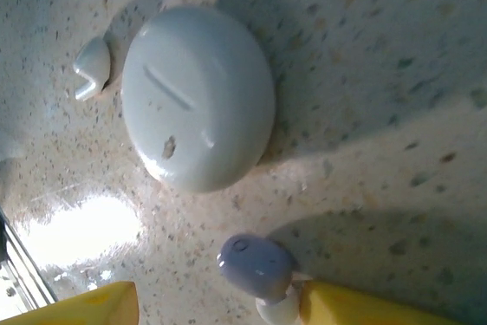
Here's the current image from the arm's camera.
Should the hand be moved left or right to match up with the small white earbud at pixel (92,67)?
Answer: Left
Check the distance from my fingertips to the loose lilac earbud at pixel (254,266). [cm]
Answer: ~1.4 cm
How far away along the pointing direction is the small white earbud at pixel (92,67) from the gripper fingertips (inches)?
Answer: ~2.6 in
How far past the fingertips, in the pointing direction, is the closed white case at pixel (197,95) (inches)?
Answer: ~0.4 in
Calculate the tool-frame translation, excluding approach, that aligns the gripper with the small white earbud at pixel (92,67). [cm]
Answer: Left 4.8 cm, then up 5.1 cm
